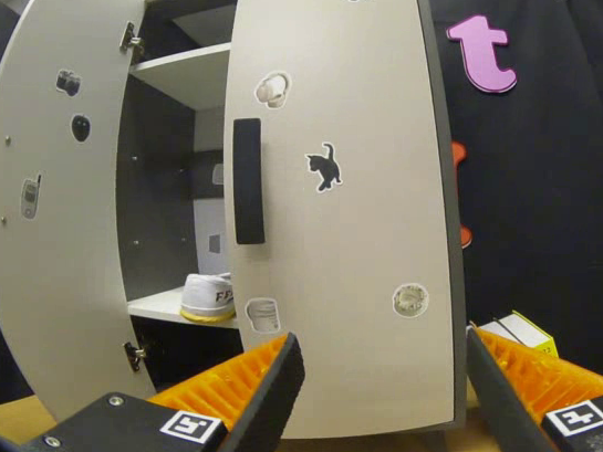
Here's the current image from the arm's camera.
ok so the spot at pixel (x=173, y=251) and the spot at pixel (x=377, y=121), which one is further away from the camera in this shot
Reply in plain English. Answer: Probably the spot at pixel (x=173, y=251).
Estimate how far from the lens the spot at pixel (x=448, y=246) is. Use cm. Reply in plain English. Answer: It's roughly 39.8 cm from the lens.
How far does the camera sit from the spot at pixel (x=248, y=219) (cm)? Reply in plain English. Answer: Approximately 38.2 cm.
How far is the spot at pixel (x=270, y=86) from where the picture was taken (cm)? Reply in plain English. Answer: It's 43.1 cm away.
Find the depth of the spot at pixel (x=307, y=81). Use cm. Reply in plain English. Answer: Approximately 42.3 cm.
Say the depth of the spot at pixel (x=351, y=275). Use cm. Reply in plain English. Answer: Roughly 41.9 cm.
